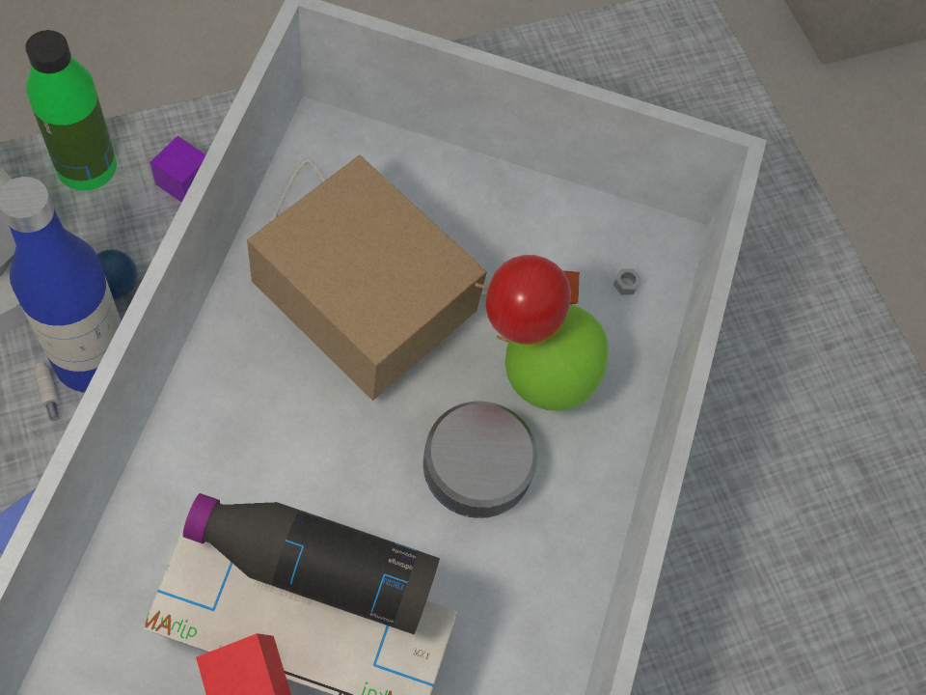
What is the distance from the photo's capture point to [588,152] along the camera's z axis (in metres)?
1.010

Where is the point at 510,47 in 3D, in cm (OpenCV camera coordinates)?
(4.4, -27.9, 111.7)

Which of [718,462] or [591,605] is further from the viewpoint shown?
[718,462]

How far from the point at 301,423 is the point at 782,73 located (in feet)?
5.182

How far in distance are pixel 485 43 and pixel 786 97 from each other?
123.6 cm

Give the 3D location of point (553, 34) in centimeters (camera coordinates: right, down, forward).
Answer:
(8.5, -29.5, 112.9)

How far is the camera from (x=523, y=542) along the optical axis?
90.7cm

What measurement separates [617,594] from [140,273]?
18.07 inches

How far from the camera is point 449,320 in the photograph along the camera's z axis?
0.926 metres

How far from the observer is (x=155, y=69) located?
2096 millimetres

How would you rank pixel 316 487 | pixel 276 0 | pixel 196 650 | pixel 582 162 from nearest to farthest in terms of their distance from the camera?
pixel 196 650
pixel 316 487
pixel 582 162
pixel 276 0

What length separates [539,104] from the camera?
97.7 centimetres

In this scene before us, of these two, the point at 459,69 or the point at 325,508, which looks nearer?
the point at 325,508

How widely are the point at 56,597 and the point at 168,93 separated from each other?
1396mm

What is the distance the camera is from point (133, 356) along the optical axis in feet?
2.755

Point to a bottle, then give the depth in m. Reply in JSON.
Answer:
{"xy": [68, 113], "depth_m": 0.916}

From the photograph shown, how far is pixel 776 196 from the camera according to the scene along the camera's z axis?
107.1cm

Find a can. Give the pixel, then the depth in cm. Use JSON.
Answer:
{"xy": [479, 459], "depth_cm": 89.6}

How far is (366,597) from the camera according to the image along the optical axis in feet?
2.468
